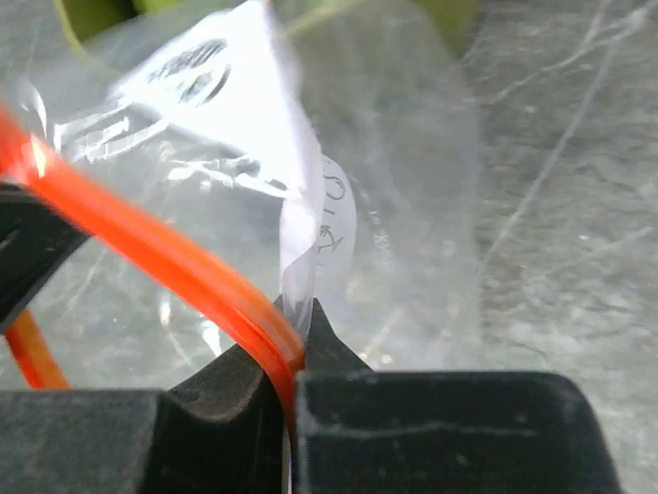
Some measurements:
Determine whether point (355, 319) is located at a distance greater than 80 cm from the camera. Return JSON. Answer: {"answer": false}
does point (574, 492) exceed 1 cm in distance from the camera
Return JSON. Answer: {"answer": true}
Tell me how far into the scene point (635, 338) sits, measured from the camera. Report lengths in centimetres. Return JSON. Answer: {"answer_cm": 34.5}
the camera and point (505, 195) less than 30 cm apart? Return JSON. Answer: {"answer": false}
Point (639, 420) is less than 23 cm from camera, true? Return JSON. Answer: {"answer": false}
